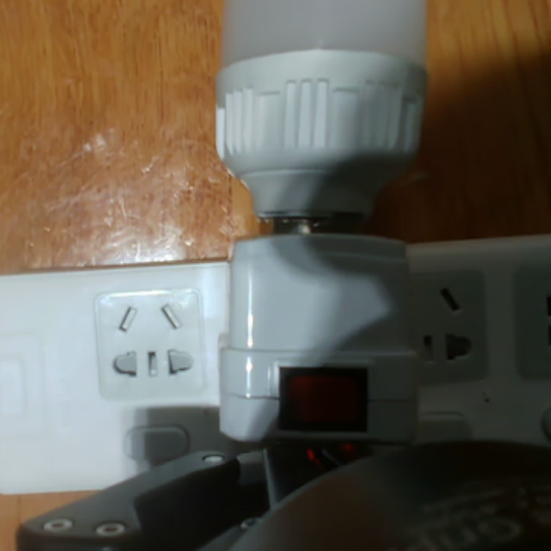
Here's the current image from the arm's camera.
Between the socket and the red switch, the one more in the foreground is the red switch.
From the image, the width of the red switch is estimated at 18 millimetres.
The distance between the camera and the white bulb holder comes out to 150 millimetres.
